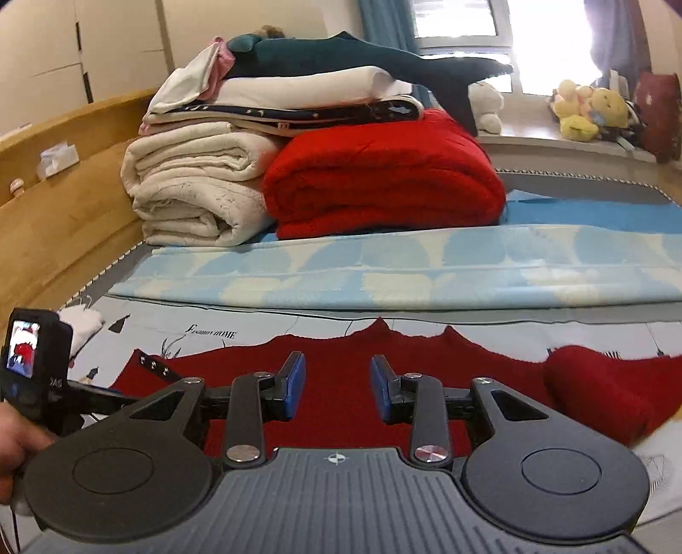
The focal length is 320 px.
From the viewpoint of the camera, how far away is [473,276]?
529 millimetres

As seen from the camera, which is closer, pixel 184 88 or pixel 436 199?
pixel 436 199

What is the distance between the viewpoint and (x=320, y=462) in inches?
2.19

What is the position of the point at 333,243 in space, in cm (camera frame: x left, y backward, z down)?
(1.1, -74.0, -10.0)

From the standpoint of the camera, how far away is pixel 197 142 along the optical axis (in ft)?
2.576

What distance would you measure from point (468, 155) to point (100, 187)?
3.748 ft

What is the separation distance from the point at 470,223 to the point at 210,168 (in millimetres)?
695

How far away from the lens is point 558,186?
816 millimetres

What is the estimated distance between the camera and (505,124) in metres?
1.113

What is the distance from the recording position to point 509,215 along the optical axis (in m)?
0.677

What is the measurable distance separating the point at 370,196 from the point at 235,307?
37.8 cm

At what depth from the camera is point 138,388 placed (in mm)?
404

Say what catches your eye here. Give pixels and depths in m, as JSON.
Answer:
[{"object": "pale blue folded cover", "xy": [405, 269], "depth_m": 0.594}]

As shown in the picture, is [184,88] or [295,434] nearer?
[295,434]

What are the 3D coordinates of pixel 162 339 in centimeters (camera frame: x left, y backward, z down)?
(34.5, -55.3, 10.4)

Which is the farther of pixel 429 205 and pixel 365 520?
pixel 429 205

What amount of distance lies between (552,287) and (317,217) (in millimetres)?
553

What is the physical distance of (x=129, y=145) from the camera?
0.853m
